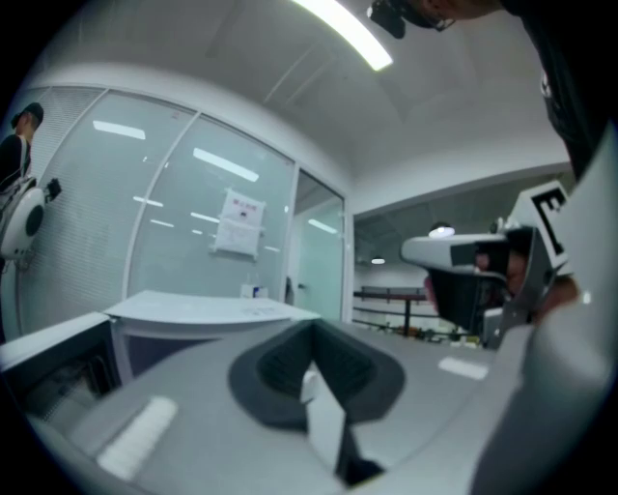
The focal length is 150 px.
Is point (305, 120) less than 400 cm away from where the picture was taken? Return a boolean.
True
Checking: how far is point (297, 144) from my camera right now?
155.1 cm.
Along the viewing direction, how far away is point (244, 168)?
108.7 cm.
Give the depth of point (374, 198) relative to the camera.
191.9 cm.
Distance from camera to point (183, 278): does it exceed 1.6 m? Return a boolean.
False
